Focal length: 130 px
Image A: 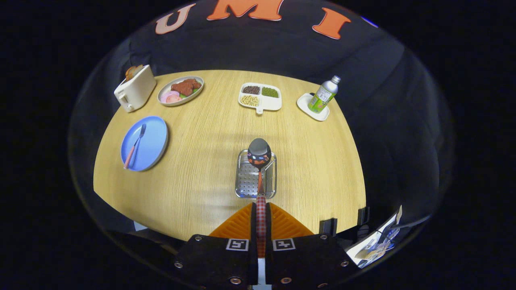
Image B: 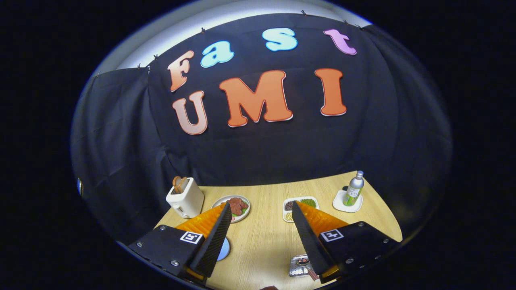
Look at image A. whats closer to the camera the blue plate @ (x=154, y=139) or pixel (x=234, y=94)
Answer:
The blue plate @ (x=154, y=139).
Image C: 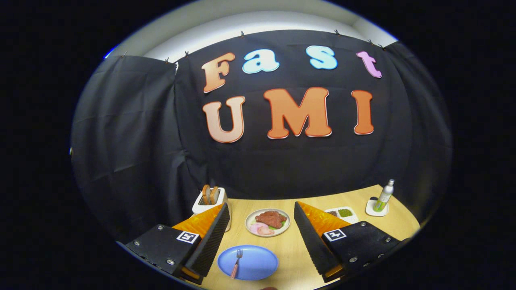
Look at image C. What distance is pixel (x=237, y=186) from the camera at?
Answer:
35.3 inches.
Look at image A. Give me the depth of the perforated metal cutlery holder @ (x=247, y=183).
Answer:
12.1 inches.
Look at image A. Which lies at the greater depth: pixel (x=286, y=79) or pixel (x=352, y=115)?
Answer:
Pixel (x=352, y=115).
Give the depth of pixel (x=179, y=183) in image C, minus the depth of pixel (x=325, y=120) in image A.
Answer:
14.4 inches.
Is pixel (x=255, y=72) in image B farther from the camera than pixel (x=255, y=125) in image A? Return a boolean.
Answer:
True
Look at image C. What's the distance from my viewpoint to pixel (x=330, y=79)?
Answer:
21.7 inches.
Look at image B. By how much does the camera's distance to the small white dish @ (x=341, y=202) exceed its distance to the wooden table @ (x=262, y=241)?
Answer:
3.3 inches.
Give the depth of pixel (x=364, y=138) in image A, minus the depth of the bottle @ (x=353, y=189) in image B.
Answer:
6.2 inches.
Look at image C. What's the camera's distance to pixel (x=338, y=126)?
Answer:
24.2 inches.
